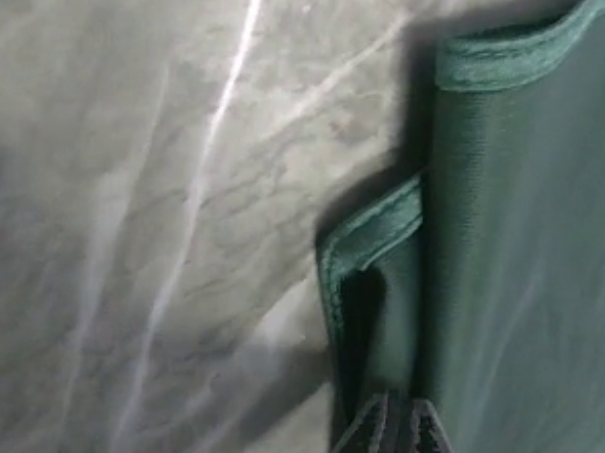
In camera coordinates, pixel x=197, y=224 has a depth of 0.12m.
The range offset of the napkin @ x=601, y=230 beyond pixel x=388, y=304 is 0.07m.
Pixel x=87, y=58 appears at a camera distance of 0.10m.
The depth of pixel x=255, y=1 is 0.11m.
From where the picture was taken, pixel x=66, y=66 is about 0.10m away.
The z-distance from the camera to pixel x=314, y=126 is 0.13m.
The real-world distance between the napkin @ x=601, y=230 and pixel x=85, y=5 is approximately 0.16m.
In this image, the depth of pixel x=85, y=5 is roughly 0.10m.
